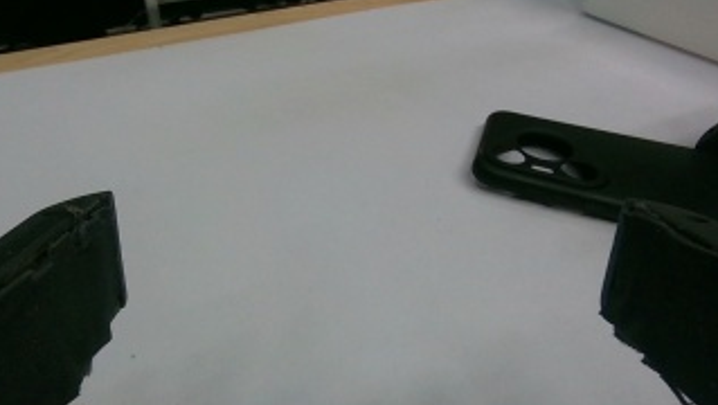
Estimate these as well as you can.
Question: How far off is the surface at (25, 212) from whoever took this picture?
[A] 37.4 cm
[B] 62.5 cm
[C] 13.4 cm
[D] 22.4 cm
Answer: D

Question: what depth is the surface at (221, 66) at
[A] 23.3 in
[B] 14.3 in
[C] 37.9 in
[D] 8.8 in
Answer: B

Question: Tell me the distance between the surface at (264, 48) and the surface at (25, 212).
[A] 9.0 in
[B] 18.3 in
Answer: A

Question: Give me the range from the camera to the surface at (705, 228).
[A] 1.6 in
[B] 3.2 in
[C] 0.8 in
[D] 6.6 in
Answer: B

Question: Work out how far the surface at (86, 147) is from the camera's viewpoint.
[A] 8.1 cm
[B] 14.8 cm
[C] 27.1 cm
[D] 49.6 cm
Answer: C

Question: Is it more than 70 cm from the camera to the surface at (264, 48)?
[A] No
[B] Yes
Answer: A

